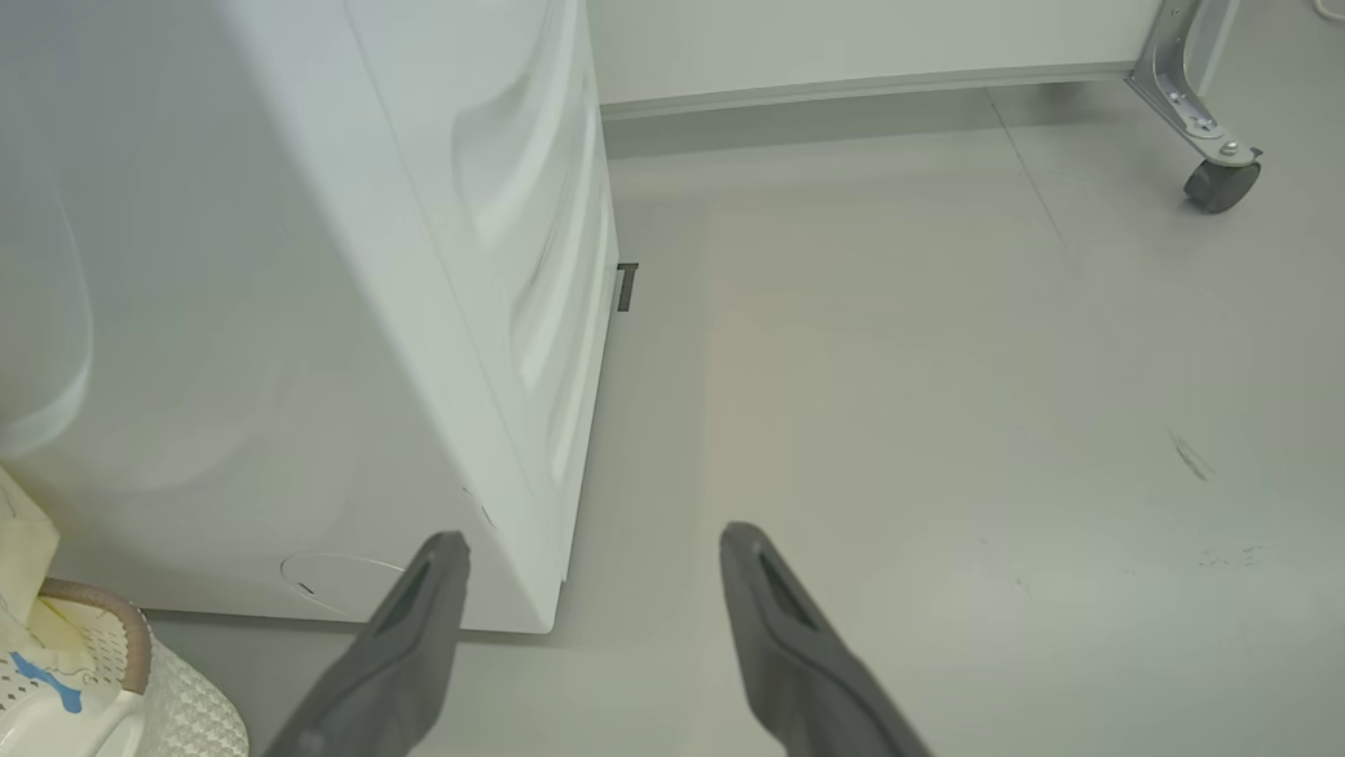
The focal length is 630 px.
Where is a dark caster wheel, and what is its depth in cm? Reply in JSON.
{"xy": [1216, 185], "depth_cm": 59.0}
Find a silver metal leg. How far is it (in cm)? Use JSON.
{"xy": [1174, 66], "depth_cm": 62.8}
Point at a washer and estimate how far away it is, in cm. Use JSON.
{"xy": [289, 260], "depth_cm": 19.5}
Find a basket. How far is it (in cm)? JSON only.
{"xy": [142, 655], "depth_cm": 33.1}
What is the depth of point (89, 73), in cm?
15.2
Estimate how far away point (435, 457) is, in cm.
27.2
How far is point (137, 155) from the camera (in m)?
0.169
